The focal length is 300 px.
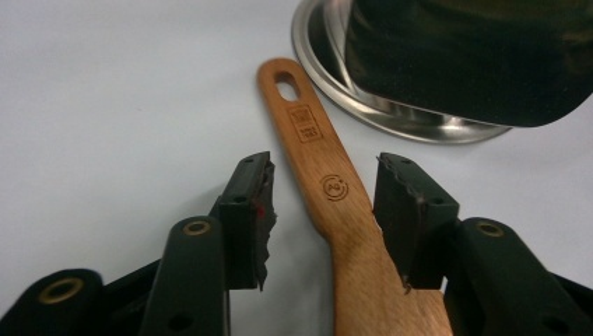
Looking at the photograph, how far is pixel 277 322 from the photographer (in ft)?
0.358

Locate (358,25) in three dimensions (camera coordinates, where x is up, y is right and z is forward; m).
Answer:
(0.051, 0.022, 0.109)

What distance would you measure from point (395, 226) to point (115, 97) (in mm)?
143

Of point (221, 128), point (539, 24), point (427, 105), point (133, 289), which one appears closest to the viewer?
point (133, 289)

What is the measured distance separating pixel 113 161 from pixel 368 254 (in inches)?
4.52

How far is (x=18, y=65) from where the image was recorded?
15.2 centimetres

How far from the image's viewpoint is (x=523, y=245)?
0.061 meters

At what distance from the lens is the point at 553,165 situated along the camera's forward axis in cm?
15.0

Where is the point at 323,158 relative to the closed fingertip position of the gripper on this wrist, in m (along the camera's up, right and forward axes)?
(0.006, 0.002, 0.020)

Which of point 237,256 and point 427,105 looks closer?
point 237,256

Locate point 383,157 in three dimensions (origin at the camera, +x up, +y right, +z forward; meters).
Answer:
(0.003, 0.028, 0.096)

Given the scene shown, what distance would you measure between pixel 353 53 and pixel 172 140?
0.088 m

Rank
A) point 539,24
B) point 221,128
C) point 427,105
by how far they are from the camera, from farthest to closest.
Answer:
point 221,128, point 427,105, point 539,24

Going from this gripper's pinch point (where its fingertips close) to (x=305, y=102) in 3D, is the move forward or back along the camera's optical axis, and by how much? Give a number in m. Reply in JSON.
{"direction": "forward", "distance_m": 0.034}

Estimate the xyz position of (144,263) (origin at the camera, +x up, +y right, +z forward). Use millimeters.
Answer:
(-36, -58, 114)

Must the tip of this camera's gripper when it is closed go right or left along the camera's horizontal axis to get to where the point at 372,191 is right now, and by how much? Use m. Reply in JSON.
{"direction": "right", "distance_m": 0.024}

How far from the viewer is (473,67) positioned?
111 mm

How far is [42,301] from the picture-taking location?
5.0 centimetres

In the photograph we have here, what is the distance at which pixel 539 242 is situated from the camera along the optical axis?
5.11 inches

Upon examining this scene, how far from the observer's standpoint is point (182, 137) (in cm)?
14.1

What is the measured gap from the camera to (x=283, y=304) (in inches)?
4.41

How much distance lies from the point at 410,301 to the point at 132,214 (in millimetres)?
112

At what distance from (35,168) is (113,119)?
0.121ft

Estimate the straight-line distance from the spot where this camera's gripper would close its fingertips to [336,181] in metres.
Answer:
0.017

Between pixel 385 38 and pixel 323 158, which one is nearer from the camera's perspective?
pixel 385 38

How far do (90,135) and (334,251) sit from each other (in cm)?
12.1

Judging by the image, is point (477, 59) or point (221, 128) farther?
point (221, 128)
